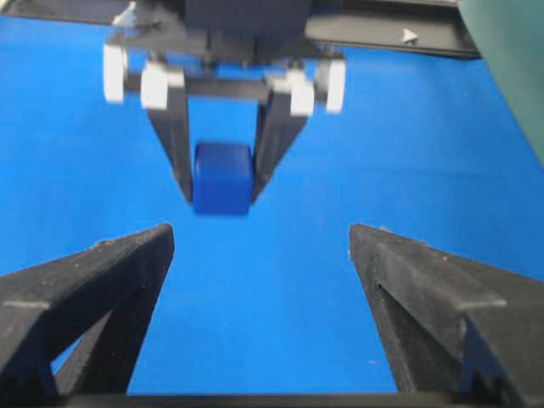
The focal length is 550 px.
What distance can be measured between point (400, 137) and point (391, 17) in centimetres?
28.0

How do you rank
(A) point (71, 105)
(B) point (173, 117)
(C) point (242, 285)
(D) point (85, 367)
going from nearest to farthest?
(D) point (85, 367), (B) point (173, 117), (C) point (242, 285), (A) point (71, 105)

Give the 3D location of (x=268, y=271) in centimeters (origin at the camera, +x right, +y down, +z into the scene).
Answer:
(0.0, 5.2, 47.6)

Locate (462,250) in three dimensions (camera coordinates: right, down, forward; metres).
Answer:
(0.183, 0.037, 0.519)

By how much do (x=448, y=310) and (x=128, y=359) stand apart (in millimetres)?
71

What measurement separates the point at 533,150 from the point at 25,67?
593mm

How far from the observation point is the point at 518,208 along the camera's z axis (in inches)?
22.26

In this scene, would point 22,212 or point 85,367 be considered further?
point 22,212

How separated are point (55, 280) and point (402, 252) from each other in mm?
71

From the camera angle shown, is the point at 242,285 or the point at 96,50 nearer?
the point at 242,285

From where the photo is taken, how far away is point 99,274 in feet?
0.348

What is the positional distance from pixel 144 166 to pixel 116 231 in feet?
0.285

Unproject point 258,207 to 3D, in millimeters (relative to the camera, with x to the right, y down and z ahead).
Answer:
(-9, -3, 528)

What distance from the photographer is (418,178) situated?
580mm

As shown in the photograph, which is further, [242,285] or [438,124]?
[438,124]

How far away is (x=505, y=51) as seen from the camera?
0.707 m

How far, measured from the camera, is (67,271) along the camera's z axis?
0.348ft

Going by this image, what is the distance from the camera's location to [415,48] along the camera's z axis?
746 millimetres

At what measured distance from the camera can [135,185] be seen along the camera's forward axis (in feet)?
1.746

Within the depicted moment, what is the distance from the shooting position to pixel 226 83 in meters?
0.277

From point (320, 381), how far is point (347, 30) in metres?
0.528

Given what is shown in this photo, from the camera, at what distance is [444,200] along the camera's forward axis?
1.846 ft

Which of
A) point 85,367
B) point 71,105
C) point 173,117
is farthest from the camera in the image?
point 71,105
